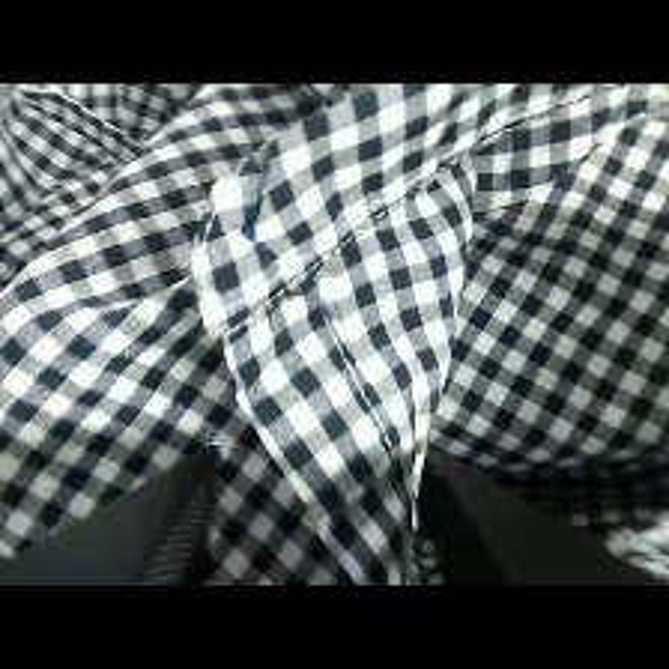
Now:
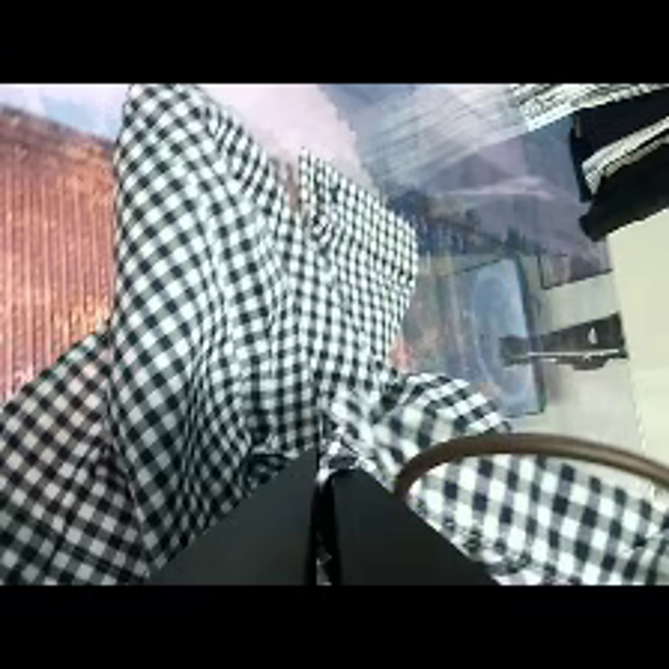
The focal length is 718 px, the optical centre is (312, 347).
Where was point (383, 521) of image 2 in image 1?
on the gripper
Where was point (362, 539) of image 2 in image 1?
on the gripper
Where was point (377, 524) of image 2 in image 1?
on the gripper
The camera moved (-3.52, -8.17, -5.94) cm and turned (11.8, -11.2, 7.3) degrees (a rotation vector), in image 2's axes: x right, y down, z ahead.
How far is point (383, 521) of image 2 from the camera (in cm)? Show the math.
Same point in image 1: it moves with the camera, so can't triangulate
Depth by eye ≈ 11.8 cm
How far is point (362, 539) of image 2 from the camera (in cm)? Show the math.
Same point in image 1: it moves with the camera, so can't triangulate
Depth by eye ≈ 11.3 cm
